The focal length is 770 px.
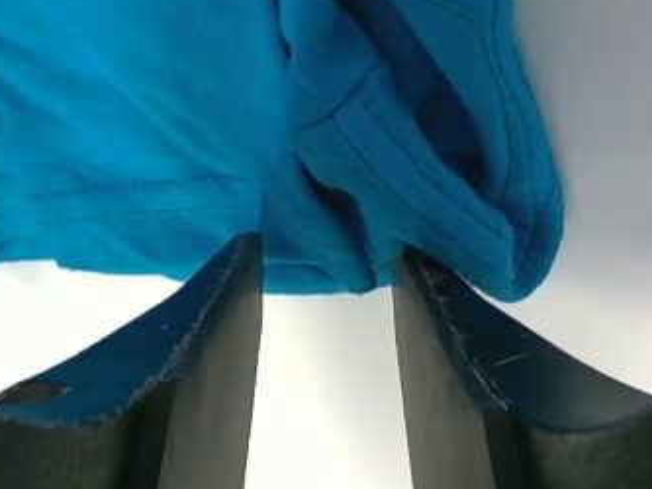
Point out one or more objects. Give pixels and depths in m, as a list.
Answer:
- blue cloth [44, 2]: 0.157 m

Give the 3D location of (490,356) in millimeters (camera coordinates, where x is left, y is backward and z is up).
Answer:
(-21, -96, -14)

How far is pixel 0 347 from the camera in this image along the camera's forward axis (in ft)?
1.055

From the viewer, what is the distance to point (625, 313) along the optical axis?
16.6cm

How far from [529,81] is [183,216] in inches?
3.40

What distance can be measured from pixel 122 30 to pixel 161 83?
0.044 ft

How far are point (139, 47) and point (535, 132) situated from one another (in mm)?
82

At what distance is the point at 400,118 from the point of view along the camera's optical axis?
0.138m

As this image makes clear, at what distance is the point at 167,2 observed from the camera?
14.6 centimetres

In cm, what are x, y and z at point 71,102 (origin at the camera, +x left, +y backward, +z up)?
(6.1, -17.4, 3.3)

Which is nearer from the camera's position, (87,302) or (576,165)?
(576,165)

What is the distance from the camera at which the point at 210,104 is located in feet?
0.513

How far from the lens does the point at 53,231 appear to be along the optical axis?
0.659 ft

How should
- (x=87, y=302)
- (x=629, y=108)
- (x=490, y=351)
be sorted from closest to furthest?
(x=490, y=351), (x=629, y=108), (x=87, y=302)

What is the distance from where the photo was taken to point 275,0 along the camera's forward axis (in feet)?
0.454

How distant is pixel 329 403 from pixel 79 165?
0.113m

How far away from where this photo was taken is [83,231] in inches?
7.71

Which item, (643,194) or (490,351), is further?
(643,194)
